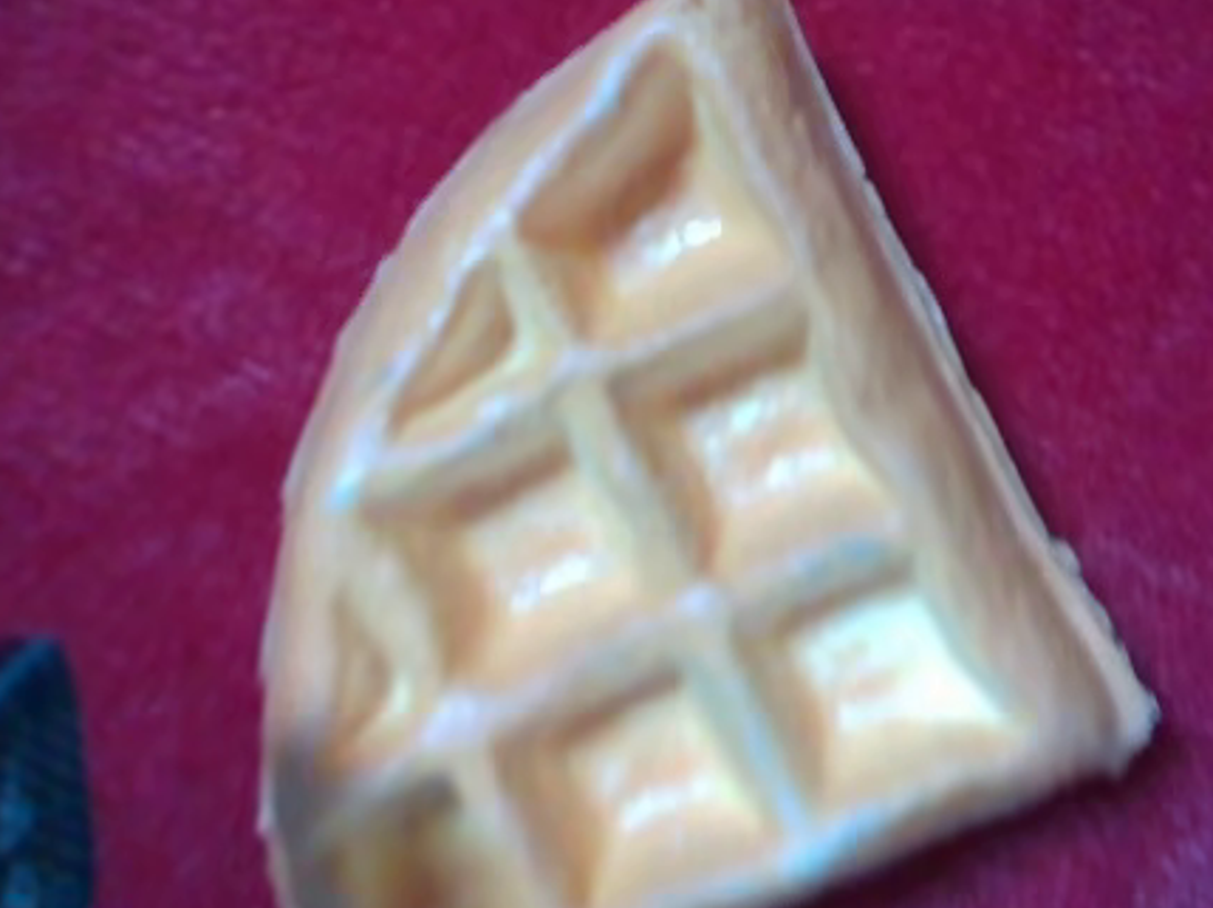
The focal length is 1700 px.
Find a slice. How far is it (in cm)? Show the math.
Position in the image: (660, 510)
Opposite edges: (267, 700), (950, 346)
Apparent span = √((950 - 267)² + (700 - 346)²) = 769 px
Real span ≈ 7.2 cm
Distance from the camera = focal length · real span / apparent span = 1700 · 7.2 / 769 = 15.9 cm
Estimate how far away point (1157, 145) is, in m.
0.17
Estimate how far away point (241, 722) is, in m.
0.18
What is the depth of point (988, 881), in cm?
17.6
